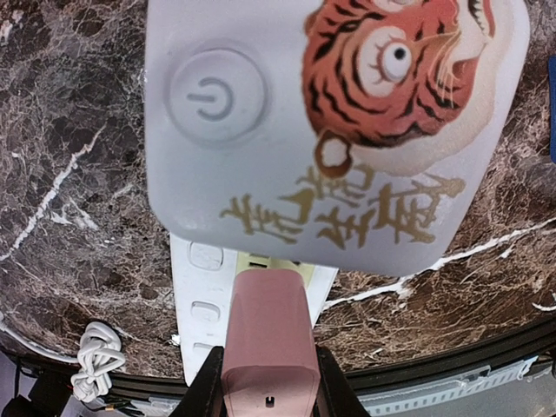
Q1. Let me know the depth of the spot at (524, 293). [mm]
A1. 165mm

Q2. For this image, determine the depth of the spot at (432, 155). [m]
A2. 0.038m

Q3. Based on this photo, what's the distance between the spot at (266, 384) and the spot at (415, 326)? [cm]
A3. 16.3cm

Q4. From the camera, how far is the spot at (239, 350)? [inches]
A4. 2.9in

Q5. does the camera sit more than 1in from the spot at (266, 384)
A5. yep

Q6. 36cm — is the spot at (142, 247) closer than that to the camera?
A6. yep

